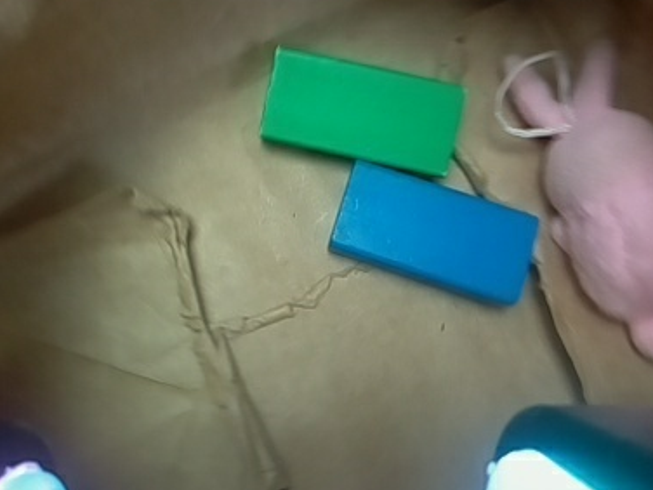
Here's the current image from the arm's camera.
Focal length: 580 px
**Question:** If the green block @ <329, 105> tows the blue block @ <448, 238> behind it, which way is the pair heading in the image, right or left?
**Answer:** left

**Question:** Which way should the blue block @ <448, 238> slide to get farther from the centre of the photo, right or left?
**Answer:** right

**Question:** With image rows numbered from the top starting at zero, is the row number of the blue block @ <448, 238> larger than that of the green block @ <329, 105>?
**Answer:** yes

